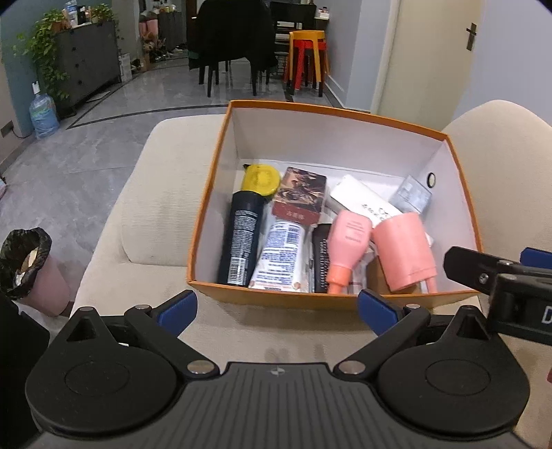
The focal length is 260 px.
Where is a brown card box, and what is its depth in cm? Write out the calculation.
Position in the image: (300, 198)
Edges: (277, 191), (323, 203)
Span in pixels = √((323 - 277)² + (203 - 191)²) = 48 px
Actual span ≈ 6.1 cm
Depth = focal length · actual span / span in pixels = 260 · 6.1 / 48 = 33.0 cm
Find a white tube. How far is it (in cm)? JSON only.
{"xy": [281, 254], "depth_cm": 30.8}
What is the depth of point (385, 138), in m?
0.332
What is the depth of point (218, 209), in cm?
30.8
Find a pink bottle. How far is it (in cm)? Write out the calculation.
Position in the image: (347, 244)
Edges: (327, 248), (361, 258)
Span in pixels = √((361 - 327)² + (258 - 248)²) = 35 px
Actual span ≈ 4.0 cm
Depth = focal length · actual span / span in pixels = 260 · 4.0 / 35 = 29.7 cm
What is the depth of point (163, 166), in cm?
41.0
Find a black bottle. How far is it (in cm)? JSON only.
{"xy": [243, 235], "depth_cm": 32.3}
